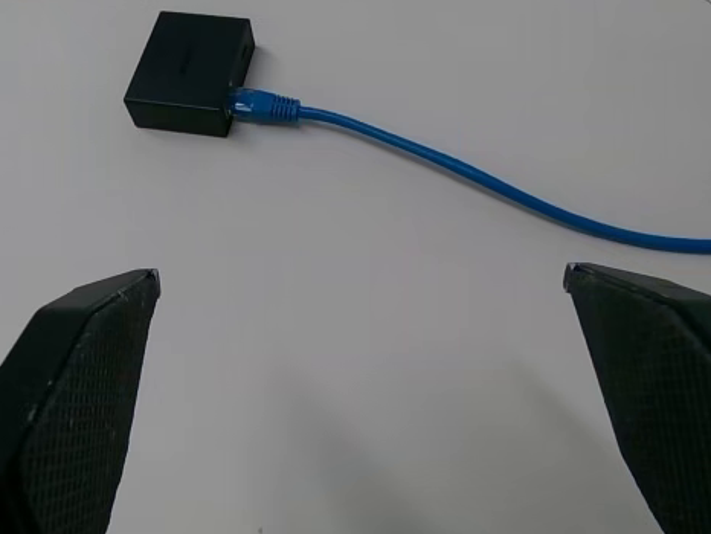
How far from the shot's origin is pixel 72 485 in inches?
2.58

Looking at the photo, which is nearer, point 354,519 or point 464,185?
point 354,519

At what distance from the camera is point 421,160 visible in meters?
0.242

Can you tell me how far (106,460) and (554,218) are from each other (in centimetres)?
19.2

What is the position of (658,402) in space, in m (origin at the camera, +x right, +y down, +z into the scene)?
(0.039, 0.017, 0.081)

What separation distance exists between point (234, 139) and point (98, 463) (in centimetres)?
19.4

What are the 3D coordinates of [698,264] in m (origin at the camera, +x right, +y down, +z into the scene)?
(0.122, -0.001, 0.225)

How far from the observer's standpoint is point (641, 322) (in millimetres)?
85

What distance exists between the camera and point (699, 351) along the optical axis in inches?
2.89

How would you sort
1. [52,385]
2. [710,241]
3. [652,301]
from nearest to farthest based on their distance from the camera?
[52,385] < [652,301] < [710,241]

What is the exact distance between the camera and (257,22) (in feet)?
0.909

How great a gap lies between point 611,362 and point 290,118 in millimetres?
181

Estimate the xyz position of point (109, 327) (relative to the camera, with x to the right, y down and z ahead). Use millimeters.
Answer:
(-32, 8, 77)

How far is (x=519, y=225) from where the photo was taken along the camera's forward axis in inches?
9.03

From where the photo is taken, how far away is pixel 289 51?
269 mm

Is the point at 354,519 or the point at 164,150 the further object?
the point at 164,150

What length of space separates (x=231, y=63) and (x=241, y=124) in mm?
26

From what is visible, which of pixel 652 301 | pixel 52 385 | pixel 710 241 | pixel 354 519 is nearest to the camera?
pixel 52 385

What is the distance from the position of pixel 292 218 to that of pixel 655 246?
0.133m

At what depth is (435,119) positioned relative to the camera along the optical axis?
0.252 meters

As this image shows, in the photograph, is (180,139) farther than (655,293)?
Yes

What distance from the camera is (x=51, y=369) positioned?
6.4 centimetres

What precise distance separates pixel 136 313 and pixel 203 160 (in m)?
0.166
